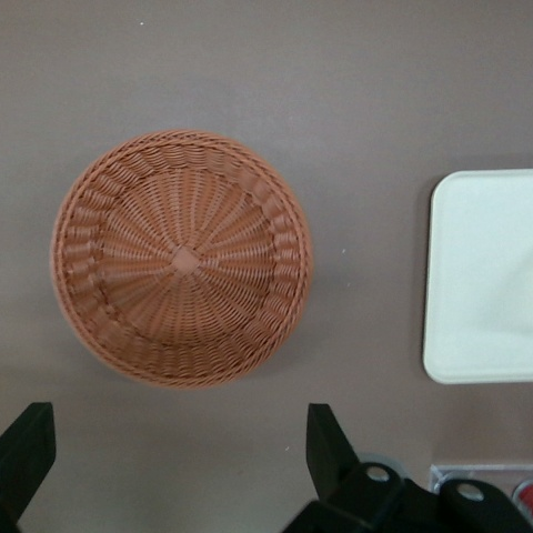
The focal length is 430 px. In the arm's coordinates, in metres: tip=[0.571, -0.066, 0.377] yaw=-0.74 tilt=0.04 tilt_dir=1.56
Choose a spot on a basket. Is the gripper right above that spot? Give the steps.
Basket: at (182, 255)
Spot straight below the gripper: (211, 273)
Offset right in the picture: about -0.035 m
Offset up in the picture: about 0.022 m
Picture right, in the arm's axes = (cos(yaw), sin(yaw)) = (cos(-0.74), sin(-0.74)) = (0.738, -0.674)
Picture up, in the arm's axes = (-sin(yaw), cos(yaw)) = (0.674, 0.738)
Move = offset right * picture right + offset up * picture up = -0.035 * (0.738, -0.674) + 0.022 * (0.674, 0.738) = (-0.011, 0.040) m
Goal = tip + move = (0.571, -0.066) + (-0.011, 0.040) = (0.560, -0.026) m
Length of the move = sqrt((-0.011)^2 + 0.040^2) = 0.041 m
Lined up (within 0.02 m)? 0.041 >= 0.02, so no
